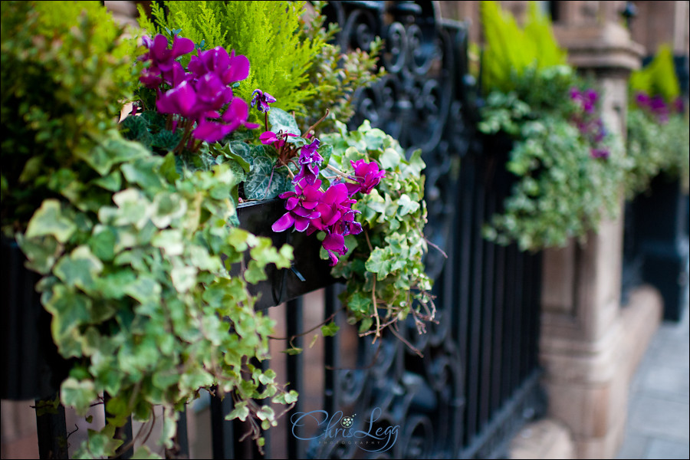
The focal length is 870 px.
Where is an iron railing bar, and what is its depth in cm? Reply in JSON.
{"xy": [465, 277], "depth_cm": 248.1}
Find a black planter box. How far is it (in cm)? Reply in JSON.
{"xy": [302, 264], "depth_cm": 136.0}
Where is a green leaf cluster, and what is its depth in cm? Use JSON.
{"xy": [385, 233], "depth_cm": 139.4}
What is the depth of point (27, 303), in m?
1.05
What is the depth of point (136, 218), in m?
1.00
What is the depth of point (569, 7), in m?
2.99
